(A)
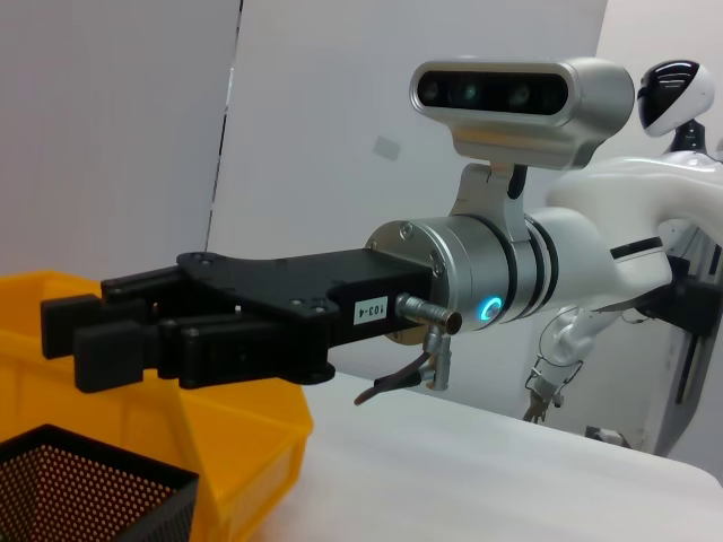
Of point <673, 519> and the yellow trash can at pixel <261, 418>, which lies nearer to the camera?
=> the yellow trash can at pixel <261, 418>
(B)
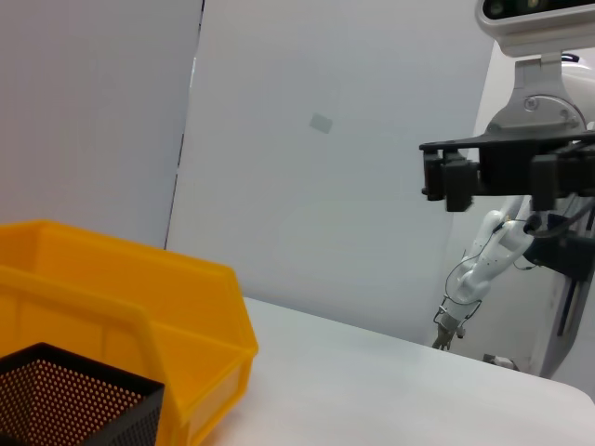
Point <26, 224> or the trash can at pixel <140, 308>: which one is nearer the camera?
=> the trash can at pixel <140, 308>
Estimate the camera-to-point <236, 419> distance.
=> 0.467 m
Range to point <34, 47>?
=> 0.519 m
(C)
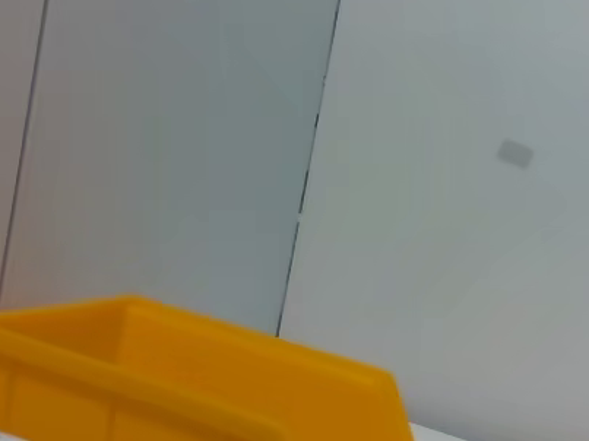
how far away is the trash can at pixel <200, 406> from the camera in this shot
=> 0.394 m
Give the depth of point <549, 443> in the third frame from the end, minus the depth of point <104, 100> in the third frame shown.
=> 0.098 m
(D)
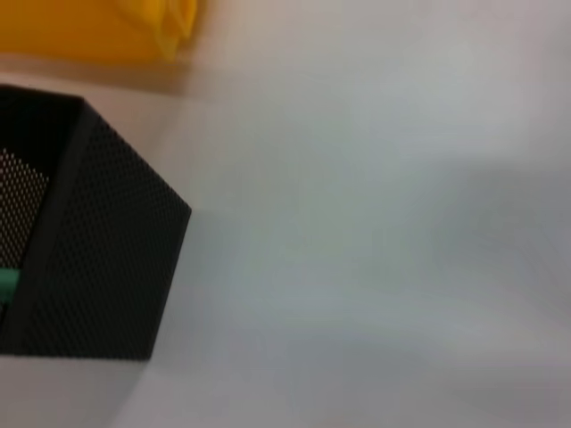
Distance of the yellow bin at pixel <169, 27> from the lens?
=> 0.240 m
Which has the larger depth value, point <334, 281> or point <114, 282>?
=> point <334, 281>
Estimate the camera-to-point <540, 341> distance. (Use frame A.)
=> 2.022 m
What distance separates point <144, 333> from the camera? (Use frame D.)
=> 0.228 m
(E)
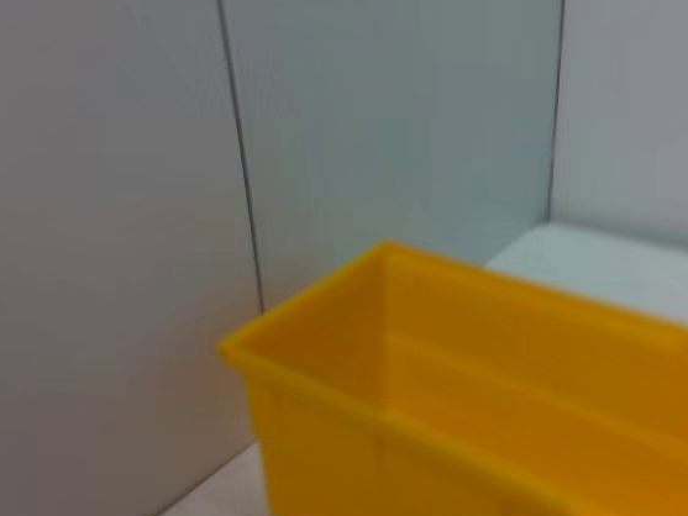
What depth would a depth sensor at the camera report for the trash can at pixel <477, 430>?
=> 0.461 m
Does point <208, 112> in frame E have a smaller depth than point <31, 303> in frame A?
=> yes
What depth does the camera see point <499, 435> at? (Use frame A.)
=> 0.685 m
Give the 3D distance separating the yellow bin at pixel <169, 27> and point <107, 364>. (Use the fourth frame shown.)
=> 0.151 m
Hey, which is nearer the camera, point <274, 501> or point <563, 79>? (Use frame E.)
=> point <274, 501>
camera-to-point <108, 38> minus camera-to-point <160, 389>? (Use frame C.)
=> 0.179 m
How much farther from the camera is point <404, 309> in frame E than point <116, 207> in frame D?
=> 0.281 m
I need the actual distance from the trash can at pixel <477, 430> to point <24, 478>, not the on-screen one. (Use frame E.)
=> 0.254 m
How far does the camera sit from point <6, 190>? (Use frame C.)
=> 0.525 m
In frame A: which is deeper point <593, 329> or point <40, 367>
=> point <593, 329>
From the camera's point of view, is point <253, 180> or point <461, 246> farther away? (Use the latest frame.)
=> point <461, 246>
